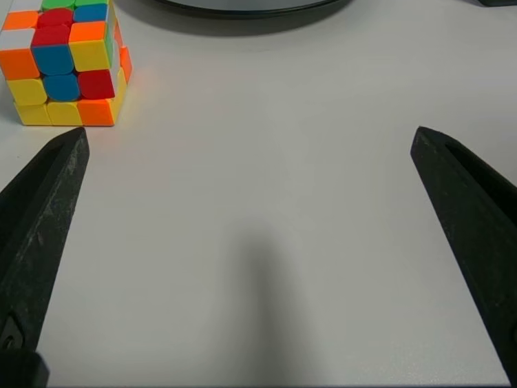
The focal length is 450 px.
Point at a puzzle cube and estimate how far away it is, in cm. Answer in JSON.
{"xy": [62, 55], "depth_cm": 22.9}
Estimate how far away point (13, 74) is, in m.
0.236
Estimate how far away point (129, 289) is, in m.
0.194
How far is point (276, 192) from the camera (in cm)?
22.5
